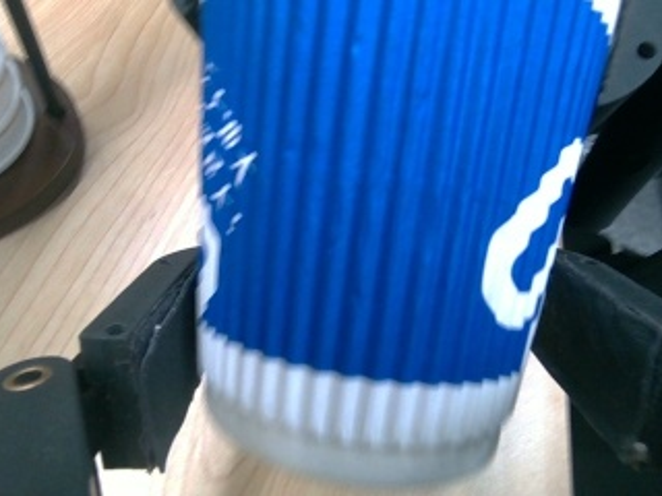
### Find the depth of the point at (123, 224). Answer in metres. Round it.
roughly 0.19 metres

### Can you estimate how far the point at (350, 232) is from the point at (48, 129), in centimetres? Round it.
roughly 19 centimetres

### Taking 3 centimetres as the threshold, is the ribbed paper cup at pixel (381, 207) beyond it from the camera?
yep

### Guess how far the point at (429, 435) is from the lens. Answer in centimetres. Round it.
roughly 7 centimetres

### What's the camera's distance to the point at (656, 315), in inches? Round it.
roughly 3 inches

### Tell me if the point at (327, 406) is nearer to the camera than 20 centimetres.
yep

